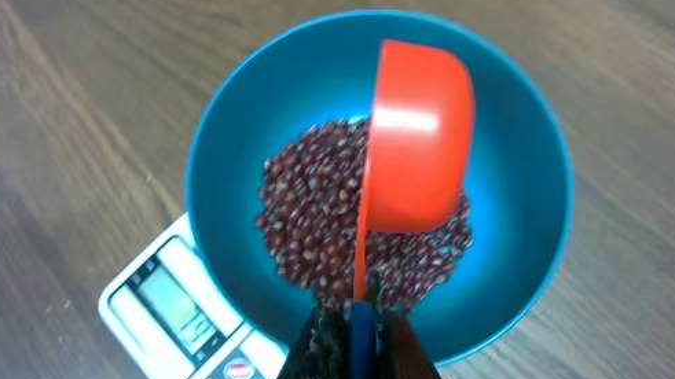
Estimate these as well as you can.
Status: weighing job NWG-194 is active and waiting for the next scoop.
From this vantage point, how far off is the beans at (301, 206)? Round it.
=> about 24 cm
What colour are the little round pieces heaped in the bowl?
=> They are a dark reddish brown.
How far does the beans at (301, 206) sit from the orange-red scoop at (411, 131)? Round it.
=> about 12 cm
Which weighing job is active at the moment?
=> NWG-194
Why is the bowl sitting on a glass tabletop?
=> It's over a wood-look surface, not glass.
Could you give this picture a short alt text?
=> A gripper holds a bright scoop over a bowl of small dark beans, with a digital scale underneath.
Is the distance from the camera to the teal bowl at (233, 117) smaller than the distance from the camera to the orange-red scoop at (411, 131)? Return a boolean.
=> false
